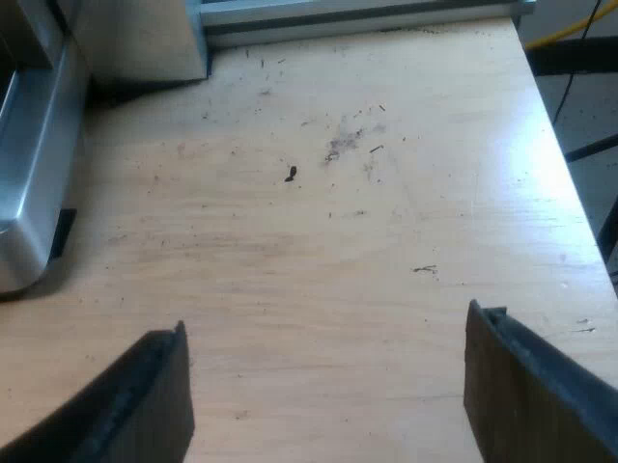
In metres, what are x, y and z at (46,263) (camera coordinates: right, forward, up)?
(-0.145, 0.319, -0.012)

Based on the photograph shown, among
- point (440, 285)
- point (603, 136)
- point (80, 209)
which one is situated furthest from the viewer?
point (603, 136)

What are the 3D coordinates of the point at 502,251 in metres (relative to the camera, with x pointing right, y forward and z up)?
(0.098, 0.315, -0.005)

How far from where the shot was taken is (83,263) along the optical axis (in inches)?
13.38

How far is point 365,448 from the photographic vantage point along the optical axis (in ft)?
0.861

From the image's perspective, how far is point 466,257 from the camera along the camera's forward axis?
0.315 meters

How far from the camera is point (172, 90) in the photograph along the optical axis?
1.389ft

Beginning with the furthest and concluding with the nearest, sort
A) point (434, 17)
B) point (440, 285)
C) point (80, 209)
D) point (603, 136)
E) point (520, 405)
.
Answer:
point (603, 136) > point (434, 17) > point (80, 209) > point (440, 285) > point (520, 405)

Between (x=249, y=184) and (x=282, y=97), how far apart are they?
8.0 centimetres

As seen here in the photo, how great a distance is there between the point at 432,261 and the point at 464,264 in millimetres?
17

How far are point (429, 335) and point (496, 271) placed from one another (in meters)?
0.052

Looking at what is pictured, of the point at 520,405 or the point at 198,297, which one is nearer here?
the point at 520,405

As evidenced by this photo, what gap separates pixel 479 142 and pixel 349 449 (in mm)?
203

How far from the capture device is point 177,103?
16.35 inches

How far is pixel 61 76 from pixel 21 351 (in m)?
0.168

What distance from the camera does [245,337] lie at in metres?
0.301

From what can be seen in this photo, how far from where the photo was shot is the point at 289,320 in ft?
0.997

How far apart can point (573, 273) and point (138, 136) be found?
282mm

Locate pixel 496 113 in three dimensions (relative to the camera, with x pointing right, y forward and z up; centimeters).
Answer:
(11.4, 37.7, 8.2)

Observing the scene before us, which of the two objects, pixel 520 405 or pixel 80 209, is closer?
pixel 520 405

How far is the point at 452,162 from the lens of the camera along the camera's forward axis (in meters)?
0.356

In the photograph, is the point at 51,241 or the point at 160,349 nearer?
the point at 160,349

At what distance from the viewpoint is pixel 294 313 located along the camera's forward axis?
0.306 m
